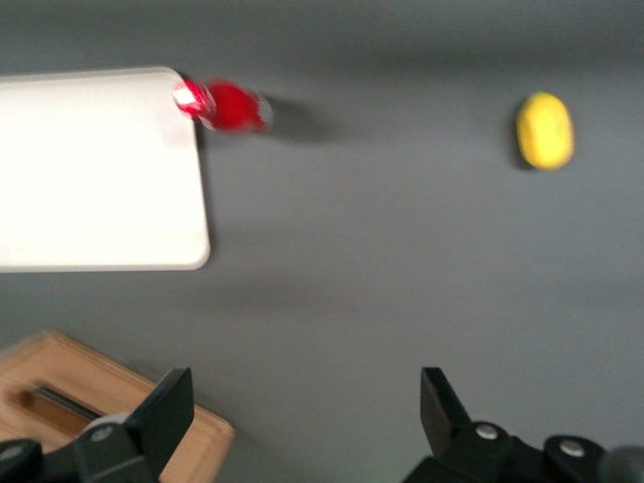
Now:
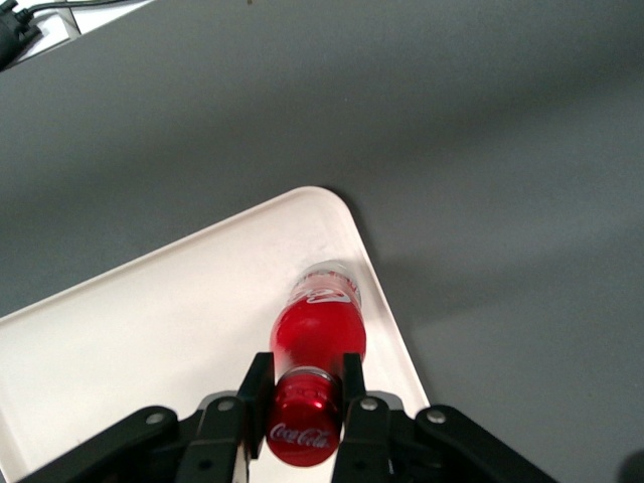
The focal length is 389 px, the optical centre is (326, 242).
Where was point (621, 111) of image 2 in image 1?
[359, 99]
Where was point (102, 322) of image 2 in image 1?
[29, 114]
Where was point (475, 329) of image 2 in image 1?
[243, 195]
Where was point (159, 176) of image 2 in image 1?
[83, 35]
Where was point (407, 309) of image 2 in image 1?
[209, 170]
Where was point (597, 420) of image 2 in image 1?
[293, 267]
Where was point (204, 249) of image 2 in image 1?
[102, 92]
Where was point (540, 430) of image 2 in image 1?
[263, 263]
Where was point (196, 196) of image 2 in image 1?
[104, 57]
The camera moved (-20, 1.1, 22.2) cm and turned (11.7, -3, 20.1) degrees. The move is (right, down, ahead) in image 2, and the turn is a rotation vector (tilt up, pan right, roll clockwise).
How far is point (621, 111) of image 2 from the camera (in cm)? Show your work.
Match in image 1: (359, 99)
Lens distortion: small
With the camera's turn undone = (359, 99) rotated by (-11.7, 3, -20.1) degrees = (342, 176)
Shift in x = 342 - 621 = -279 px
Pixels from centre = 342 - 326 = 16 px
Depth = (focal length * move right - pixels from centre * move ahead) / shift = (389 * (-20) - 16 * 22.2) / (-279) = (-7780 - 355.2) / (-279) = -8135.2 / (-279) = 29.2 cm
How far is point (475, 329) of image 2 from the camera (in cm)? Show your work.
Match in image 1: (243, 195)
Lens distortion: small
With the camera's turn undone = (243, 195) rotated by (-11.7, 3, -20.1) degrees = (266, 301)
Shift in x = 266 - 475 = -209 px
Pixels from centre = 266 - 326 = -60 px
Depth = (focal length * move right - pixels from centre * move ahead) / shift = (389 * (-20) - (-60) * 22.2) / (-209) = (-7780 - (-1332)) / (-209) = -6448 / (-209) = 30.9 cm
